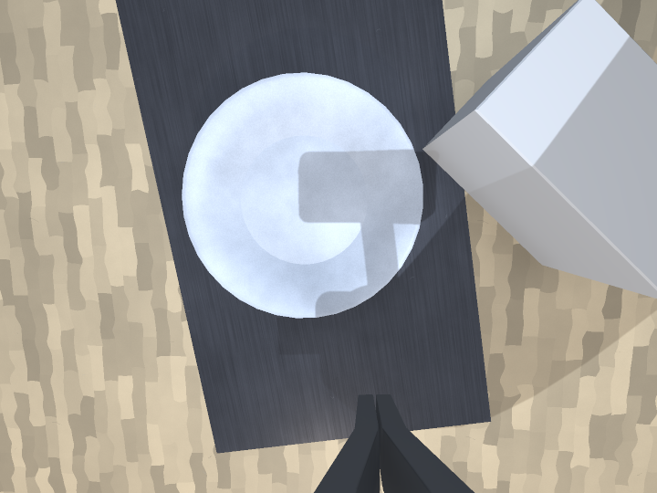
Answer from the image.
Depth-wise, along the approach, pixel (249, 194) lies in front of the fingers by 6 inches.
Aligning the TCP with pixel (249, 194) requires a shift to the left.
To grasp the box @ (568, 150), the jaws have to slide right.
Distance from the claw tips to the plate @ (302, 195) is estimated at 7 inches.
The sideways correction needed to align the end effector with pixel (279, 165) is 2 inches to the left.
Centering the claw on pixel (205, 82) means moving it 4 inches to the left and 6 inches up.
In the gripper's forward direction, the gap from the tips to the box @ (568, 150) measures 2 inches.
